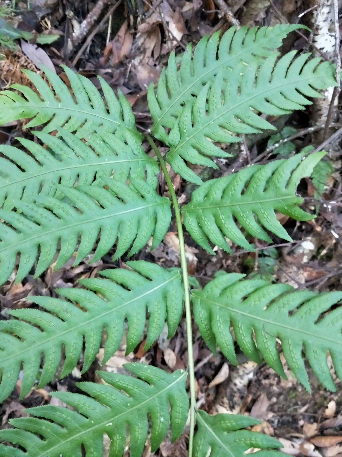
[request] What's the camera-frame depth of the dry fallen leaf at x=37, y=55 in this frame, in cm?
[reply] Somewhere near 53.4 centimetres.
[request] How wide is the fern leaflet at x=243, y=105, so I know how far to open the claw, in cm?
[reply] Looks like 6.6 centimetres.
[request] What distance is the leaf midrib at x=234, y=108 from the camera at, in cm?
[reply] 38.6 centimetres or so.
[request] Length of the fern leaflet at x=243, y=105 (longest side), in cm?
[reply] Roughly 16.9 centimetres.
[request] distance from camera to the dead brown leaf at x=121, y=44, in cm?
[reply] Estimated at 56.2 centimetres.
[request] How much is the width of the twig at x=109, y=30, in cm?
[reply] Best guess: 0.4 centimetres.
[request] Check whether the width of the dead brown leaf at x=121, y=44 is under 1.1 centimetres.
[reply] no
